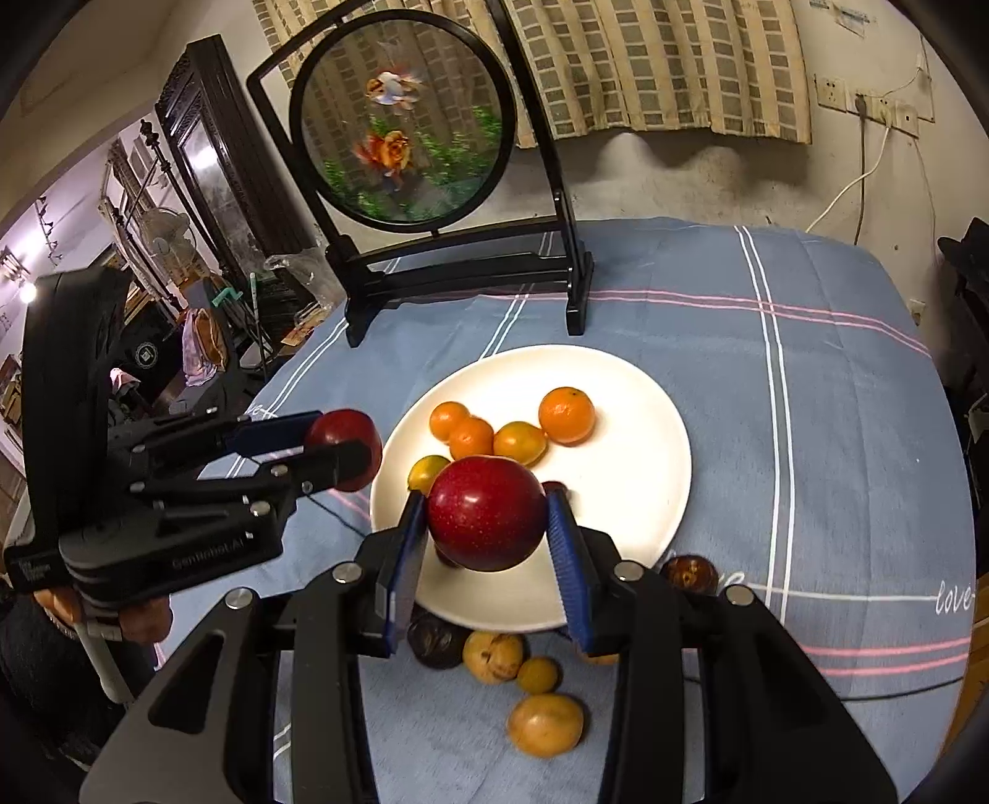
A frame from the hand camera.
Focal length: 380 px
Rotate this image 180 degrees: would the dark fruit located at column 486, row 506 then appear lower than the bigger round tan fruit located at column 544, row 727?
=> yes
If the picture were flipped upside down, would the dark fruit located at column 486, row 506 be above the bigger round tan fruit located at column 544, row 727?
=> no
